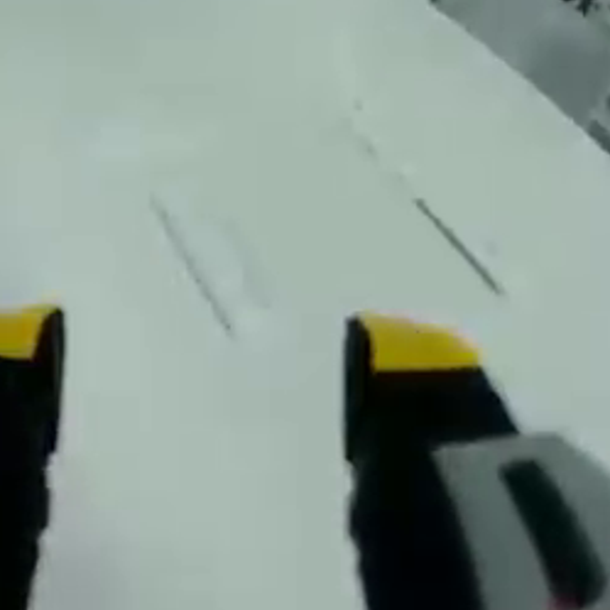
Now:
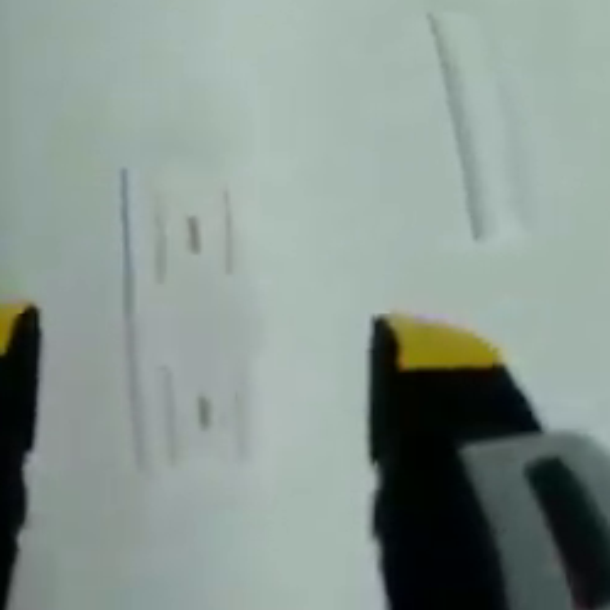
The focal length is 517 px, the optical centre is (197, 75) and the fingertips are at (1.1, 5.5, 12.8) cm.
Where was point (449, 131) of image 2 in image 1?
[181, 266]
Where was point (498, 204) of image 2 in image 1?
[241, 304]
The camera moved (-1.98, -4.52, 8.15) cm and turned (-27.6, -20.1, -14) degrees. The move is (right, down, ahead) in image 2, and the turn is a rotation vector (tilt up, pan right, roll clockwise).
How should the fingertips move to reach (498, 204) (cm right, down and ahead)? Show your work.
Match in image 1: (241, 304)
Lens distortion: large, but it mostly cancels out here
With the camera's turn undone = (241, 304) rotated by (27.6, 20.1, 14) degrees = (398, 75)
Shift in y = 75 - 204 = -129 px
Pixels from centre = 75 - 75 = 0 px
Depth = (focal length * move down - pixels from centre * move ahead) / shift = (517 * (-4.52) - 0 * 8.15) / (-129) = (-2336.84 - 0) / (-129) = -2336.84 / (-129) = 18.1 cm
Right of the camera ~ 12.3 cm
Down from the camera ~ 5.3 cm
Offset = (right, down, depth) - fingertips = (12.3, 5.3, 18.1) - (1.1, 5.5, 12.8) = (11.2, -0.2, 5.3) cm
Would the fingertips close on that exact spot? no
